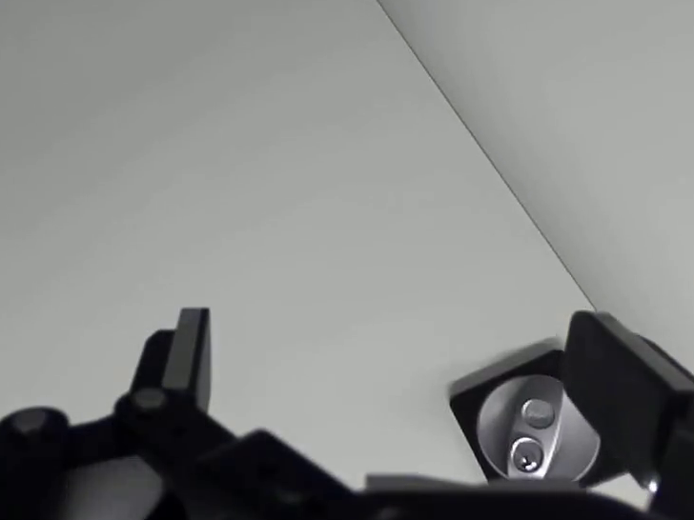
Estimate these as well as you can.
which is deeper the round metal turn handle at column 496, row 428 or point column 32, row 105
That's point column 32, row 105.

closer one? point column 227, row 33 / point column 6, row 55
Point column 227, row 33 is the nearer one.

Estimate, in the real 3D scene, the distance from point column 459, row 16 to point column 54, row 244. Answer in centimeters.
Somewhere around 47.7 cm.

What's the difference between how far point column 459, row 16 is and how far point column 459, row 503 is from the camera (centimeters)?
Point column 459, row 16 sits 56.8 cm further back.

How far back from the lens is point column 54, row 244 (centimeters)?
About 66.8 cm from the camera.

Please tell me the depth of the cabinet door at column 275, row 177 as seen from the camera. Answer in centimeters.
I'd say 62.2 cm.

